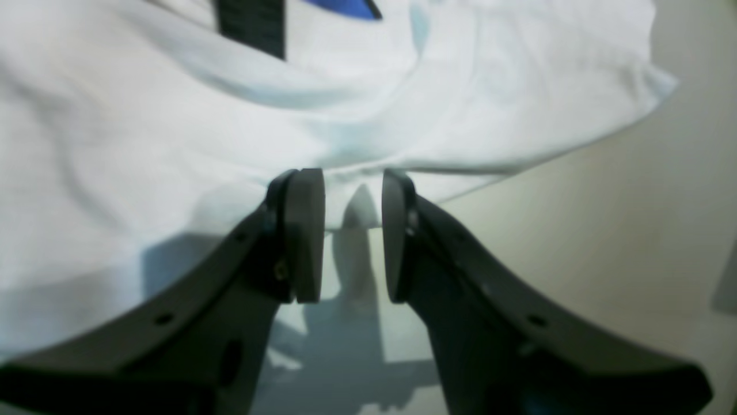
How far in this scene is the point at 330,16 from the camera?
0.128 meters

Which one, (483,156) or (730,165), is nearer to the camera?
(483,156)

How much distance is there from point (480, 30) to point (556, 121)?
63mm

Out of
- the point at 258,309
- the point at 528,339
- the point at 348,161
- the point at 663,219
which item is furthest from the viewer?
the point at 663,219

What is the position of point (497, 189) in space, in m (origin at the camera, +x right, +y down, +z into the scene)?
(0.064, -0.009, 0.156)

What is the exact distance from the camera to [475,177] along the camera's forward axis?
0.515 ft

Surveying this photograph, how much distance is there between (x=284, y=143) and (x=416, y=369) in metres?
0.124

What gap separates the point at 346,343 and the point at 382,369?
0.074 ft

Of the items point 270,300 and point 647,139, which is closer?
point 270,300

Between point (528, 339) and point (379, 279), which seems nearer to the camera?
point (528, 339)

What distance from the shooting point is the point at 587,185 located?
17.5 cm

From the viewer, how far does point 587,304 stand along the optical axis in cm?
18.0

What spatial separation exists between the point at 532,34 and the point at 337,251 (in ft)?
0.487

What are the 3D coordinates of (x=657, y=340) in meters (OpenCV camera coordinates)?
(0.186, 0.086, 0.201)

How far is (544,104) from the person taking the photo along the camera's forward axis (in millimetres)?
167

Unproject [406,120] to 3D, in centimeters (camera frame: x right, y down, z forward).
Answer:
(1.7, -4.1, 14.6)

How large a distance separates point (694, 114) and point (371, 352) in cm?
25.4

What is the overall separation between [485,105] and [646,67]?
11.7cm

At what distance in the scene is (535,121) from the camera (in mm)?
165

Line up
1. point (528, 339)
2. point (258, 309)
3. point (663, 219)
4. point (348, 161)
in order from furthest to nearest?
point (663, 219) > point (348, 161) > point (258, 309) > point (528, 339)

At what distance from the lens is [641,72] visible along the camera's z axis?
0.186 m

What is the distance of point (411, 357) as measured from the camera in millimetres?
154

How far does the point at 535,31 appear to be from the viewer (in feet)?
0.531
